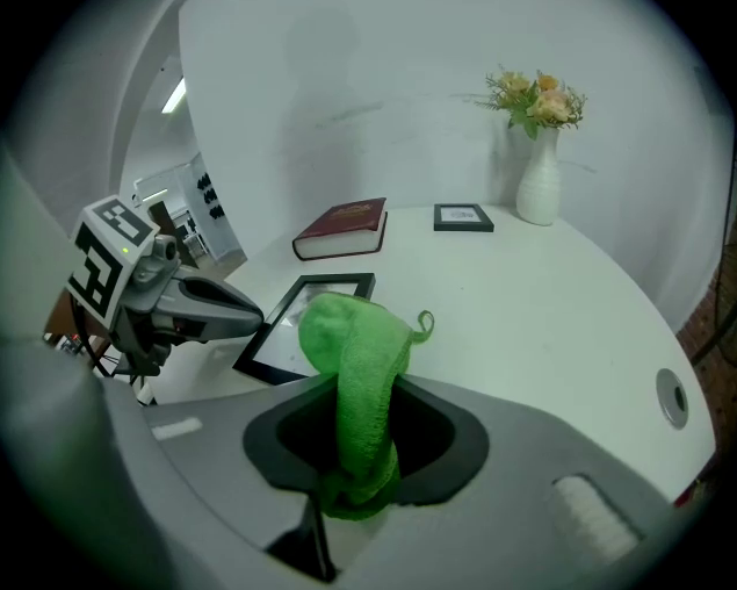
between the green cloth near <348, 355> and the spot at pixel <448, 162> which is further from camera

the spot at pixel <448, 162>

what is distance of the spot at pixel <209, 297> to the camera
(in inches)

around 6.3 in

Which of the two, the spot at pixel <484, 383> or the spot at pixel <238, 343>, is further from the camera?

the spot at pixel <238, 343>

